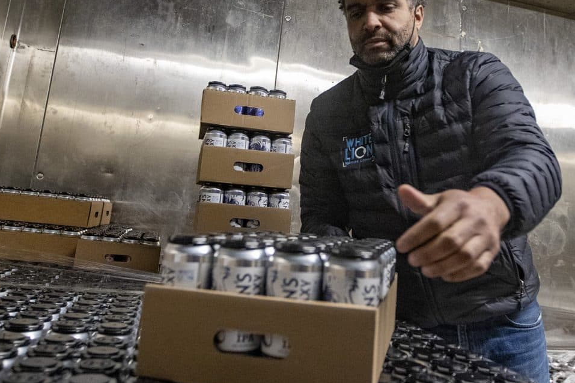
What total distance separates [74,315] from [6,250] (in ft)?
4.70

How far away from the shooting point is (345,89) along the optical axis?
190 cm

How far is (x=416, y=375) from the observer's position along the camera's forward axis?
0.96m

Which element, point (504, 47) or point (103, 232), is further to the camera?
point (504, 47)

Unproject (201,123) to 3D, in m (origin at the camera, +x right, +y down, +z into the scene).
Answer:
(-0.49, -0.42, 2.81)

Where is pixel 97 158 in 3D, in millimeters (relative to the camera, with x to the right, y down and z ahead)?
(-1309, -260, 3454)

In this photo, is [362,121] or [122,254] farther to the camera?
[122,254]

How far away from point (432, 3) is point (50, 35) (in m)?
3.08

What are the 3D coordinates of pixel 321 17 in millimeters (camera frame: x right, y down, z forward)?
(284, -1439, 3718)

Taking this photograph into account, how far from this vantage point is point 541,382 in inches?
65.6

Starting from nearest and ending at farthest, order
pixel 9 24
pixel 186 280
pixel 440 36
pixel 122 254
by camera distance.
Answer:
1. pixel 186 280
2. pixel 122 254
3. pixel 9 24
4. pixel 440 36

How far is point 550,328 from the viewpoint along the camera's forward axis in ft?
13.5

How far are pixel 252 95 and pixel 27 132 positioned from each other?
1653 millimetres

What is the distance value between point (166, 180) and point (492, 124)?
256cm

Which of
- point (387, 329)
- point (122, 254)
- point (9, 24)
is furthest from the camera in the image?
point (9, 24)

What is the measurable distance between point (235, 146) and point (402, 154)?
1347 mm

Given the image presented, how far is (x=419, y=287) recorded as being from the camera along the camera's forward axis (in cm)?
155

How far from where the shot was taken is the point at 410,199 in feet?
2.94

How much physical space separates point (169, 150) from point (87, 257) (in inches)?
45.0

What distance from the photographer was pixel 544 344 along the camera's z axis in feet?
5.29

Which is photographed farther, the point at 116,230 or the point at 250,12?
the point at 250,12

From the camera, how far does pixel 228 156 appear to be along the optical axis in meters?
2.73

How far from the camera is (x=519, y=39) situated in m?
4.15
